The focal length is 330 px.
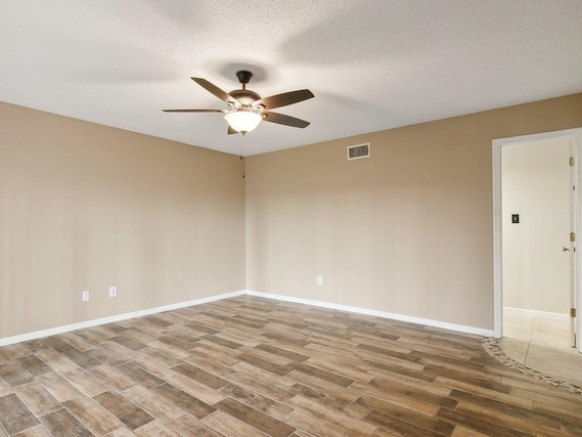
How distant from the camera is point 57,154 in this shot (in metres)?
3.79

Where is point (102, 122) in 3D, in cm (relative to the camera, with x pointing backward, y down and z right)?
(-406, -117, -228)

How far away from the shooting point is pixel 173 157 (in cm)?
491

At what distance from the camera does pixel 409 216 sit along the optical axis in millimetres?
4175

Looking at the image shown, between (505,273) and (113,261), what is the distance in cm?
527

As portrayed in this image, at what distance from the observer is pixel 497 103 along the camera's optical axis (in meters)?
3.40

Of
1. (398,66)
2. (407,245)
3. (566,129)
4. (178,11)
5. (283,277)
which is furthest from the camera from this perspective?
(283,277)

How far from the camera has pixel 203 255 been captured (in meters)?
5.27

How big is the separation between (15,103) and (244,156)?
3216 millimetres

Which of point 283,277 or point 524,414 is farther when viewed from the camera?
point 283,277

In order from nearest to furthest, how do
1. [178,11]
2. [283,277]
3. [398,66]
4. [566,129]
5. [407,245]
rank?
1. [178,11]
2. [398,66]
3. [566,129]
4. [407,245]
5. [283,277]

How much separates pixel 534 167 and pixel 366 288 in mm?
2728

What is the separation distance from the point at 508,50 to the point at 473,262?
2198 millimetres

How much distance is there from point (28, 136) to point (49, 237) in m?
1.10

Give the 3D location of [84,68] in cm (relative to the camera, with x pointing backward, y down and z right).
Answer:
(-265, -119, -164)

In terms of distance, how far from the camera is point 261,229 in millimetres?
5807

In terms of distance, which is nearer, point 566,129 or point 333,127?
point 566,129

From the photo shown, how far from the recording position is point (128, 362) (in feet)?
9.71

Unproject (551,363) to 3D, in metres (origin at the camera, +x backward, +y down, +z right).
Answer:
(-2.87, 1.26, 2.27)

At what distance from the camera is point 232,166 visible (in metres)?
5.82

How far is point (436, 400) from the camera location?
2276 mm

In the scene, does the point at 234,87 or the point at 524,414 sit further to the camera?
the point at 234,87

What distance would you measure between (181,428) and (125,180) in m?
3.30
